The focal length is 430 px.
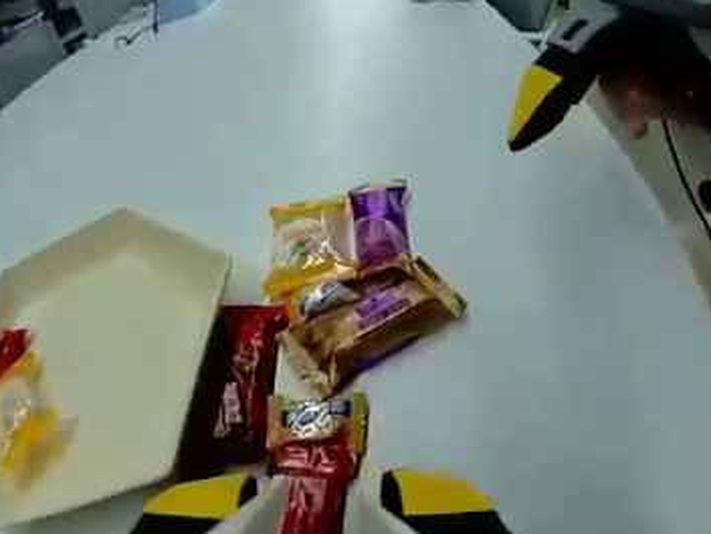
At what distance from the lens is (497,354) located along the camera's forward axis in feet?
0.628

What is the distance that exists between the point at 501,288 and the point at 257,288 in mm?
135

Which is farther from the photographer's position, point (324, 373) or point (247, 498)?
point (324, 373)

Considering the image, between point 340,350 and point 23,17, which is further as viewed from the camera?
point 23,17

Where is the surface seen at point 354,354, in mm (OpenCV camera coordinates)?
(0, 39, 189)

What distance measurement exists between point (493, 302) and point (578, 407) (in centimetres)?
7.0

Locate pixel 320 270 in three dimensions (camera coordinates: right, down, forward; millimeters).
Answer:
(-19, 2, 224)

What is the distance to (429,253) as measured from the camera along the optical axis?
24.0 cm

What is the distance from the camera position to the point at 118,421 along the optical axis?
0.178 m

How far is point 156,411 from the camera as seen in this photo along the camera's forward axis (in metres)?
0.181

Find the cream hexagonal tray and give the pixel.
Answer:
(136, 306)

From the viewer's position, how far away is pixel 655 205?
25.0 cm

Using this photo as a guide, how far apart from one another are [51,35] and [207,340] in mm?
2556

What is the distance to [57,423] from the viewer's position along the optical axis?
17.7 cm

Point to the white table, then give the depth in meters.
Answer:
(550,385), 0.177 meters

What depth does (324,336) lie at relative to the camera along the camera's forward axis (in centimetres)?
19.5

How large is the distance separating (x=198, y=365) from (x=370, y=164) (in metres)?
0.199

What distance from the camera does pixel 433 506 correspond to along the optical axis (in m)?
0.082
